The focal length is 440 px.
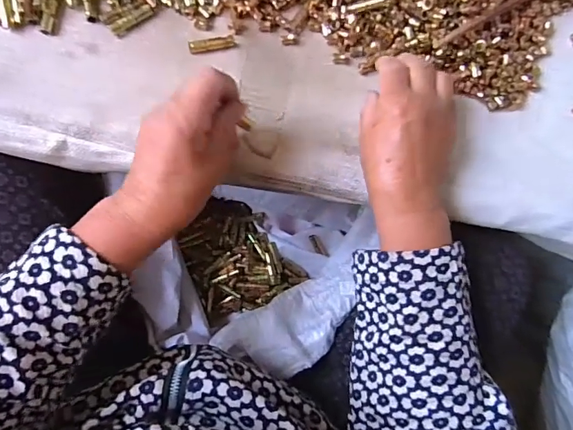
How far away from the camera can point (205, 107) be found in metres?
0.29

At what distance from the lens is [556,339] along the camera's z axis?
1.756 feet

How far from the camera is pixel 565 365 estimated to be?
51.1 cm

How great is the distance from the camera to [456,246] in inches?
13.19

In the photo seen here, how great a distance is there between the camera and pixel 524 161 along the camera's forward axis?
15.47 inches

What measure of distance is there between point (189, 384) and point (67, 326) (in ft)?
0.32

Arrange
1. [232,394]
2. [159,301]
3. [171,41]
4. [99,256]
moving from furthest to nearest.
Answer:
[159,301], [171,41], [232,394], [99,256]

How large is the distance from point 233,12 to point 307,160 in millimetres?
145

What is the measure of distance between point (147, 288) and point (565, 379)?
0.49 metres

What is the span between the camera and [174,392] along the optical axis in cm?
32.4

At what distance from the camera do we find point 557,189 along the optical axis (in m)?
0.39

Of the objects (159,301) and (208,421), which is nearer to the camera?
(208,421)

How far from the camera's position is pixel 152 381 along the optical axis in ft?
1.07

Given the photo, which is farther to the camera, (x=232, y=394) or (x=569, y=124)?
(x=569, y=124)

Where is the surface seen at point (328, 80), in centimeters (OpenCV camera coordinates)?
(3.8, -11.9, 39.3)

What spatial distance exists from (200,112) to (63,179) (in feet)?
0.62

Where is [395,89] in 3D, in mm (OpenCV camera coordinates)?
(82, -93, 330)

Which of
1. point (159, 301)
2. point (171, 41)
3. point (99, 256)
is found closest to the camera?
point (99, 256)

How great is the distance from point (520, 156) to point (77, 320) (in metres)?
0.38

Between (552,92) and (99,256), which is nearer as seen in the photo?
(99,256)

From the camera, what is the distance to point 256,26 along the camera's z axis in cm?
38.8

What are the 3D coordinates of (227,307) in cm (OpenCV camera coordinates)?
(-7.8, 12.2, 58.5)

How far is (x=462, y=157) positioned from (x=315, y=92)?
5.45 inches
